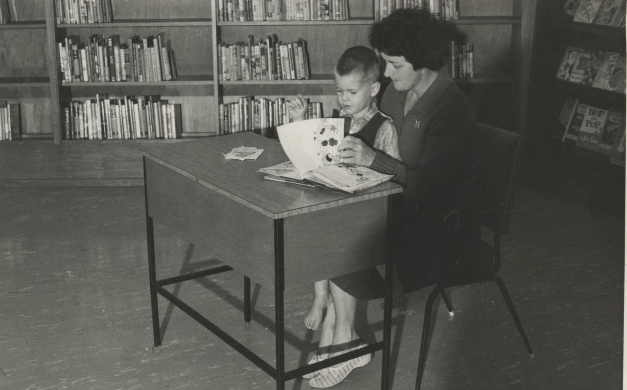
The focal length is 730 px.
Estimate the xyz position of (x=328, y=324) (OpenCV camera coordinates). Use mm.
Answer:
(51, 449, 2514)

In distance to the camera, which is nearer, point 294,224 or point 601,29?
point 294,224

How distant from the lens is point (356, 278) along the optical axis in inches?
90.9

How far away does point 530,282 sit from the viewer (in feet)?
10.5

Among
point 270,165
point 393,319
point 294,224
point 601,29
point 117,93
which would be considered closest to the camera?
point 294,224

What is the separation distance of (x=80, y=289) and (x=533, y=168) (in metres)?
2.83

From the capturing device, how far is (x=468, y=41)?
4663mm

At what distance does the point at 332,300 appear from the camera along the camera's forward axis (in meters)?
2.78

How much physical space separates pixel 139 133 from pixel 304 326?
2.29 metres

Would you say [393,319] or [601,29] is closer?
[393,319]

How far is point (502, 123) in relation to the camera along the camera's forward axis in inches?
185

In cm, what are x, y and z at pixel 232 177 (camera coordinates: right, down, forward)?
(-24, -5, 218)

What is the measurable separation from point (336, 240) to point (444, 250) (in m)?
0.48

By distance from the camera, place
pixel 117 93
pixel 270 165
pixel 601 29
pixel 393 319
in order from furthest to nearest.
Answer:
pixel 117 93 > pixel 601 29 > pixel 393 319 > pixel 270 165

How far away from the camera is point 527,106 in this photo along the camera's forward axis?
459cm

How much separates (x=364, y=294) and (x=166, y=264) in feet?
4.64

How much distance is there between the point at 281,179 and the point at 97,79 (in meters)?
2.82

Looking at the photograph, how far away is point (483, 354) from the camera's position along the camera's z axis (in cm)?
261

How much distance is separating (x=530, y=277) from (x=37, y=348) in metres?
2.08

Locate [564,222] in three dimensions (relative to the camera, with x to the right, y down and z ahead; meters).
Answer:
(1.36, 0.15, 3.93)

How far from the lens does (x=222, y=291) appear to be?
124 inches

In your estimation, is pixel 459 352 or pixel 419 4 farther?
pixel 419 4

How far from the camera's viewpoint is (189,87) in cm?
482
